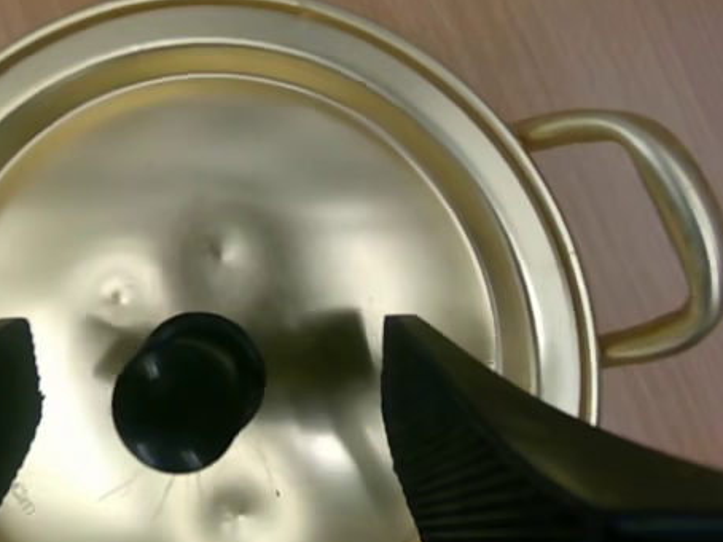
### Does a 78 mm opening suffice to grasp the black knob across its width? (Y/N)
Y

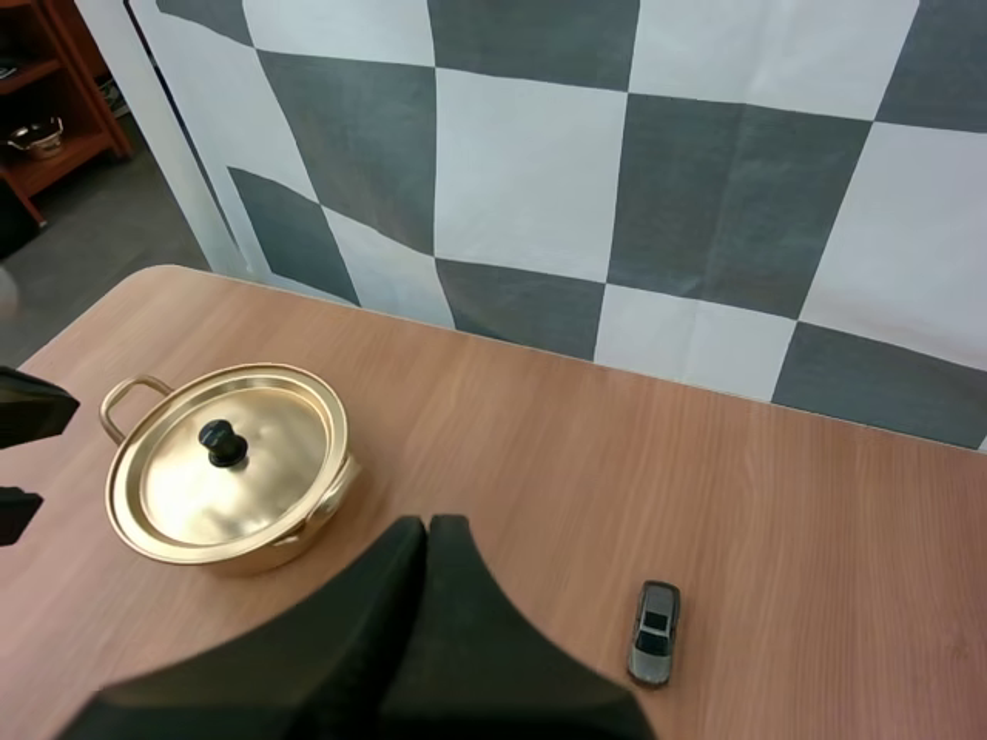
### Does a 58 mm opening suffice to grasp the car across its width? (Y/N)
Y

